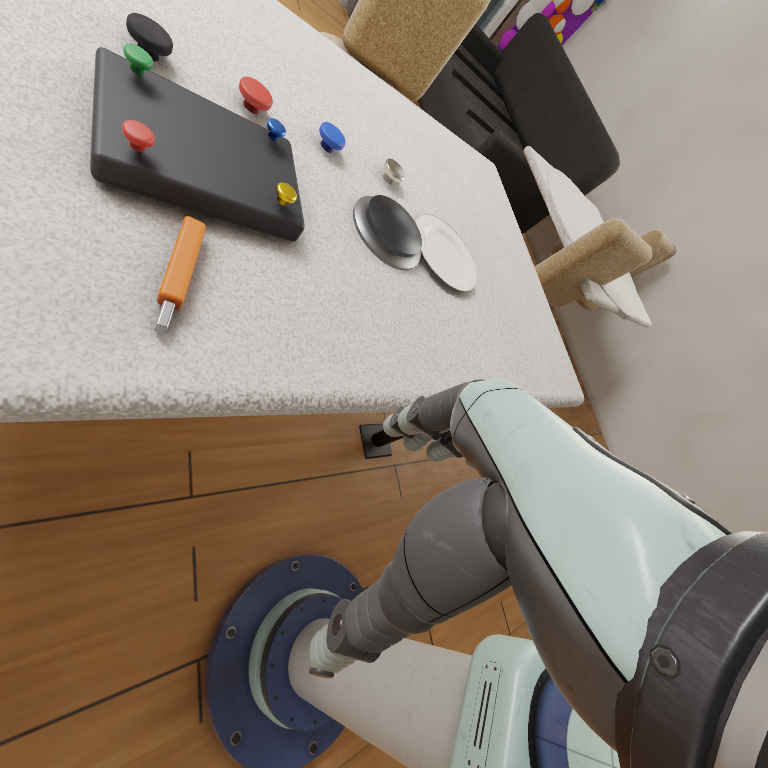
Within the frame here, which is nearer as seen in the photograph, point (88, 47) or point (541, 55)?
point (88, 47)

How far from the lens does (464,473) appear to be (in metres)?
1.707

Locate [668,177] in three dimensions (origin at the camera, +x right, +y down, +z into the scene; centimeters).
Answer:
(213.6, -155.0, 264.2)

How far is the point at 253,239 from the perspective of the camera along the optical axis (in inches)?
17.56

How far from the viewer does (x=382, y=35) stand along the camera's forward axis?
4.584 ft

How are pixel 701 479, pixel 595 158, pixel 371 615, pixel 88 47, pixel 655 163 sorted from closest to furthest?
pixel 371 615 < pixel 88 47 < pixel 595 158 < pixel 701 479 < pixel 655 163

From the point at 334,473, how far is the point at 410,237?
2.983ft

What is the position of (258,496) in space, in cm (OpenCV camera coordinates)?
(-38.8, 34.8, 108.9)

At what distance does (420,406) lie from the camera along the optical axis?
0.578ft

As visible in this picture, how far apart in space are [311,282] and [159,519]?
2.687 ft

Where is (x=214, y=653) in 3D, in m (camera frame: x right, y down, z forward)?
(-0.412, 0.655, 0.855)

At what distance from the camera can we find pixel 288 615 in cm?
89.8

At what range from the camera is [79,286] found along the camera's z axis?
1.020ft

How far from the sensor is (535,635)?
0.242 ft

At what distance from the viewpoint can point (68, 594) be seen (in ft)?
2.538

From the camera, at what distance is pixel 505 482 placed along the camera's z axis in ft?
0.301

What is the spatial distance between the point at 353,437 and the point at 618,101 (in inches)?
142.44

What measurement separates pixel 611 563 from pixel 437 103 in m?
2.949

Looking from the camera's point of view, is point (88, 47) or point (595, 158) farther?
point (595, 158)

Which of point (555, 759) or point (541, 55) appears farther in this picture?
point (541, 55)

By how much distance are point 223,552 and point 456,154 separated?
128.5 centimetres

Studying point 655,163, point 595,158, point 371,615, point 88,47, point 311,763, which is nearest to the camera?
point 371,615

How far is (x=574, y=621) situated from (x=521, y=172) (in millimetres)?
2694
